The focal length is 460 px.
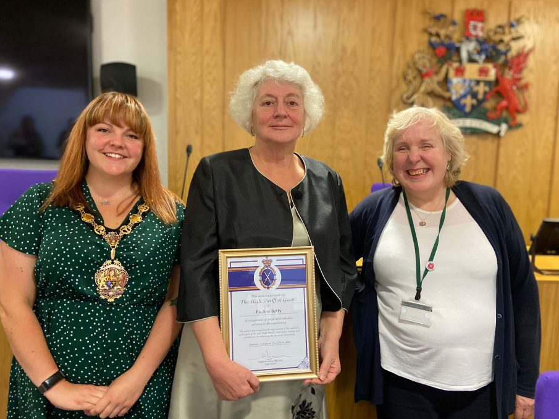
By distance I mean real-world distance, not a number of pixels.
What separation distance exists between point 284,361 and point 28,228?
0.79 meters

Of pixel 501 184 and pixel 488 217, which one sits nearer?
pixel 488 217

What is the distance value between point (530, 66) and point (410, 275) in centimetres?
348

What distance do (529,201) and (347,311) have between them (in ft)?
11.0

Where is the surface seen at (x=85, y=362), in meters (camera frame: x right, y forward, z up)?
(-0.54, 1.26, -0.42)

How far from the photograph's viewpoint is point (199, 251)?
4.07 feet

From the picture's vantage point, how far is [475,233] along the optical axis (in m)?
1.36

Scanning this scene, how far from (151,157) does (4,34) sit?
3589 mm

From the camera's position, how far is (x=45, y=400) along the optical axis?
1.25 metres

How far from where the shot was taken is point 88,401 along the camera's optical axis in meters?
1.23

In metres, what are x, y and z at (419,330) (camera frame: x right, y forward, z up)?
(0.41, 1.33, -0.36)

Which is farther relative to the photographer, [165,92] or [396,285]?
[165,92]

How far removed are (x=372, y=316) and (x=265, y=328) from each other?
376mm

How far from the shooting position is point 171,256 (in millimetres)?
1325

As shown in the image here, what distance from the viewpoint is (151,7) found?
4143 millimetres

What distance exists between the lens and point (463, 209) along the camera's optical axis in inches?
55.1

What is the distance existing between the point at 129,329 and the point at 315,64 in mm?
3121

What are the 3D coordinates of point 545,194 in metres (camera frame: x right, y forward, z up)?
(2.40, 4.10, 0.13)

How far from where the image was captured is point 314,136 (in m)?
3.97

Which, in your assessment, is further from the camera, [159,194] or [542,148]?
[542,148]

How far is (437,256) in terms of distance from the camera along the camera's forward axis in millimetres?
1344
